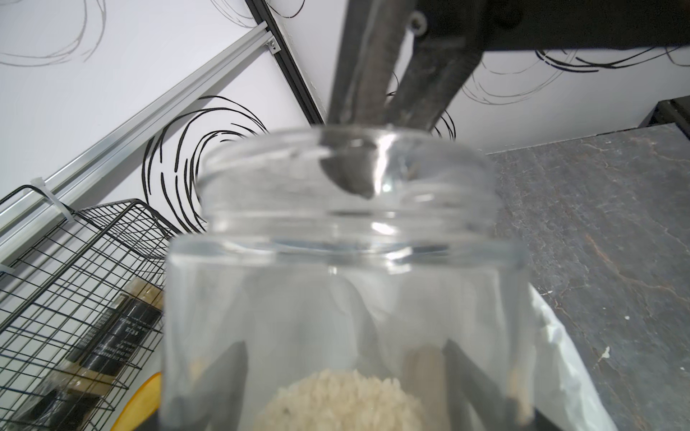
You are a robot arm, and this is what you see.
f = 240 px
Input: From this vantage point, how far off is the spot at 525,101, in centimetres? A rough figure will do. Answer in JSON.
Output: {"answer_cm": 54}
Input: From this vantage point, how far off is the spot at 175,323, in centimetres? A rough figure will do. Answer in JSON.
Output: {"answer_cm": 7}
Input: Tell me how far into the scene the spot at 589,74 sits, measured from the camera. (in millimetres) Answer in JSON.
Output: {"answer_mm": 475}
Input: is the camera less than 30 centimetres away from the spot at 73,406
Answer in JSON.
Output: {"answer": true}
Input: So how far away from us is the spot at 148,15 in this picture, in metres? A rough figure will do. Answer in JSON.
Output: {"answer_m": 0.37}
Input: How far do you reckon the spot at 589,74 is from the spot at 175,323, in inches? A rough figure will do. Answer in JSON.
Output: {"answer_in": 29}
